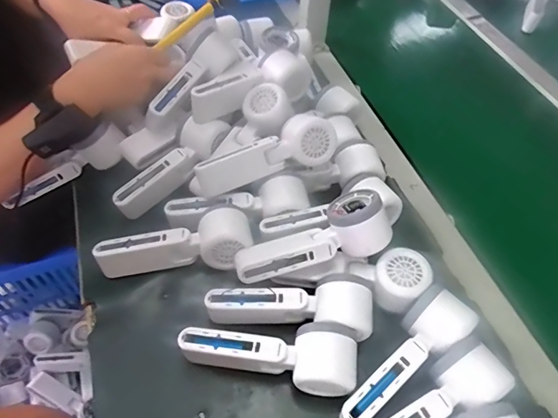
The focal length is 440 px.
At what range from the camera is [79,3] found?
57.4 cm

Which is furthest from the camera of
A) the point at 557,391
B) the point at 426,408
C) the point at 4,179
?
the point at 4,179

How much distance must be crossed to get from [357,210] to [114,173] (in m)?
0.319

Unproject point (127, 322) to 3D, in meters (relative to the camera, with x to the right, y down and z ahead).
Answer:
(-0.153, 0.115, 0.443)

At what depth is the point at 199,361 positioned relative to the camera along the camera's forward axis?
41.8 centimetres

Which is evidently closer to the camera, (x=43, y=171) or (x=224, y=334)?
(x=224, y=334)

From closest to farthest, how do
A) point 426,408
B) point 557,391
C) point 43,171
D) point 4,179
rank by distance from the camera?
point 426,408 → point 557,391 → point 4,179 → point 43,171

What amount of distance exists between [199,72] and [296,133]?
164mm

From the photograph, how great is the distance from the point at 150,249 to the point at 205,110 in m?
0.178

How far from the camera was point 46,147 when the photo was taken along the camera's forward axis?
46.8cm

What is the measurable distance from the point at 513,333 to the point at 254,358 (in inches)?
10.79

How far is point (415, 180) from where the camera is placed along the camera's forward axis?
0.587 meters

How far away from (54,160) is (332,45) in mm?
709

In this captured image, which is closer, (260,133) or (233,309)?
(233,309)

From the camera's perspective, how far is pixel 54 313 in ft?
3.072

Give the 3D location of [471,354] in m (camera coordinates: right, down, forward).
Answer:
(0.176, 0.133, 0.400)

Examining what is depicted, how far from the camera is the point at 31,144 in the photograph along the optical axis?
1.496 ft

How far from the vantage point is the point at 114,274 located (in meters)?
0.474

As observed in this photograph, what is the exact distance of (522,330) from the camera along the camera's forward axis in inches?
17.98

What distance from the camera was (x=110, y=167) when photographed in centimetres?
56.4

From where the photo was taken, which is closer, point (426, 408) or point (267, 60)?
point (426, 408)

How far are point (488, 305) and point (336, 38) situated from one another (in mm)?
741

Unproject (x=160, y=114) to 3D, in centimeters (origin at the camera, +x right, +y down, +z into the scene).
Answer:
(-14.1, -11.3, 51.8)
